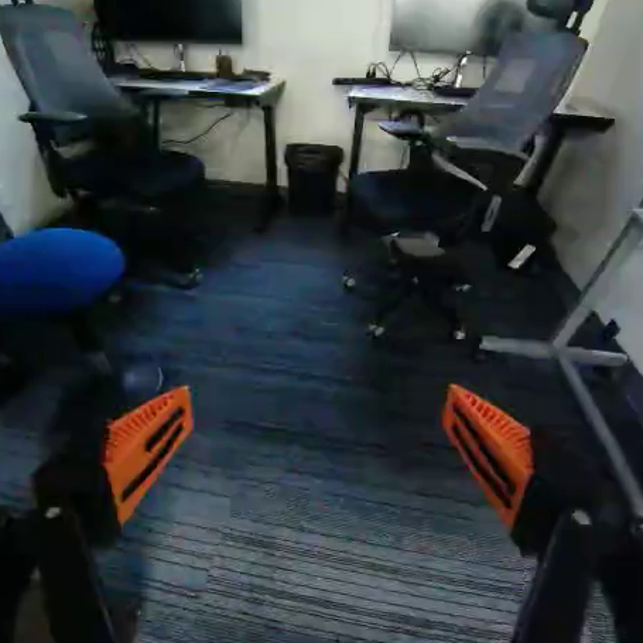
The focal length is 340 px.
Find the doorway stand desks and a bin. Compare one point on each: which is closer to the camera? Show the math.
Doorway stand desks: at (214, 88), depth: about 170.3 cm
Bin: at (313, 178), depth: about 218.2 cm
Comparison: 170.3 < 218.2
Closer to the camera: doorway stand desks
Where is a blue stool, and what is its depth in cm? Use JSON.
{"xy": [47, 270], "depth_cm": 76.0}
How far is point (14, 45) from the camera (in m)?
1.15
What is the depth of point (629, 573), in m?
0.10
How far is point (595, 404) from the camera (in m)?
1.20
